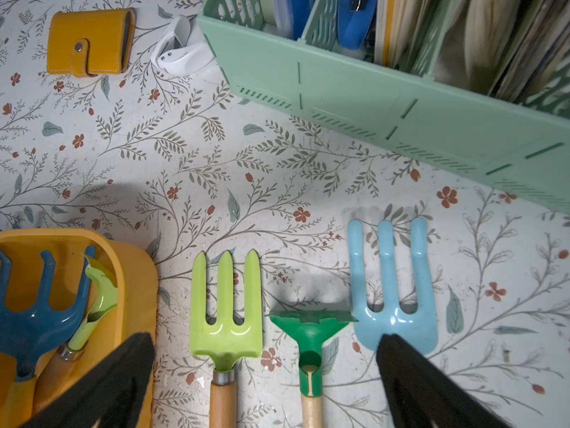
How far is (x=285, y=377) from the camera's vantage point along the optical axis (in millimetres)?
221

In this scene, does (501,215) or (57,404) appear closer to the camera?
(57,404)

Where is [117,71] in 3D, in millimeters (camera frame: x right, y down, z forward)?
(-202, -160, 272)

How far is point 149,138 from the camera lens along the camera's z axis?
26.6 cm

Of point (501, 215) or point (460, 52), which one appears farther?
point (501, 215)

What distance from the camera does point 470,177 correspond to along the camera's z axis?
0.22 metres

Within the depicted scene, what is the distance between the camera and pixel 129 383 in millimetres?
78

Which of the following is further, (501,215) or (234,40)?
(501,215)

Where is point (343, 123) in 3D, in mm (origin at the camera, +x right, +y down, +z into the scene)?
(53, -78, 225)

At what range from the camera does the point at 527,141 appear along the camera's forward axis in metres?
0.16

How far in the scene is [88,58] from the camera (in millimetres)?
272

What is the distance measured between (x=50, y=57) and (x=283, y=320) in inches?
15.99

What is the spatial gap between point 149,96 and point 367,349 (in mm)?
341

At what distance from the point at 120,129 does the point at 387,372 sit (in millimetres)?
331

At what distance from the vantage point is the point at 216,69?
268mm

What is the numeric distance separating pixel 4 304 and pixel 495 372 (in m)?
0.44

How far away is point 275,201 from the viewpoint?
243 millimetres
